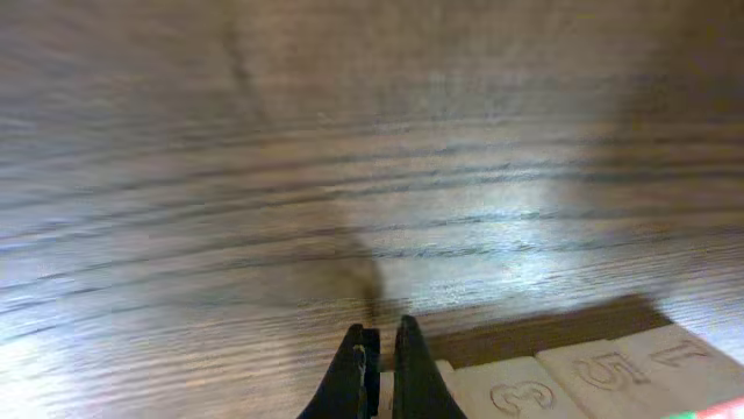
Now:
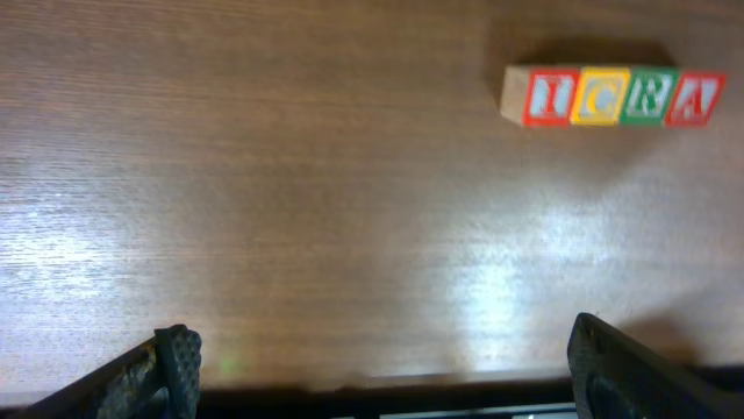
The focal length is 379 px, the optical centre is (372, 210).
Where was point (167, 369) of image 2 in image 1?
on the gripper
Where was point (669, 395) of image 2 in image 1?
on the gripper
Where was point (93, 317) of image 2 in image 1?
out of view
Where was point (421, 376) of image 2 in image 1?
out of view
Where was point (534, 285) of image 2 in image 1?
out of view
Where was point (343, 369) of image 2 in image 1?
out of view
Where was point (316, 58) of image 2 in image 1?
out of view
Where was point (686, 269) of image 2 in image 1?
out of view
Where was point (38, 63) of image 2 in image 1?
out of view
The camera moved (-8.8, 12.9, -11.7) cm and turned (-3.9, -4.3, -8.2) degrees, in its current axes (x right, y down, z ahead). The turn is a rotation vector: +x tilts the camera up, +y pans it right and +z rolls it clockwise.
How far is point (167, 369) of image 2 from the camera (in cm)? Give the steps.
Match in image 1: it moves with the camera, so can't triangulate
Estimated depth ≈ 8.1 cm
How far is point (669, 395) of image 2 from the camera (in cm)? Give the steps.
Match in image 1: it moves with the camera, so can't triangulate
Estimated depth ≈ 6.3 cm
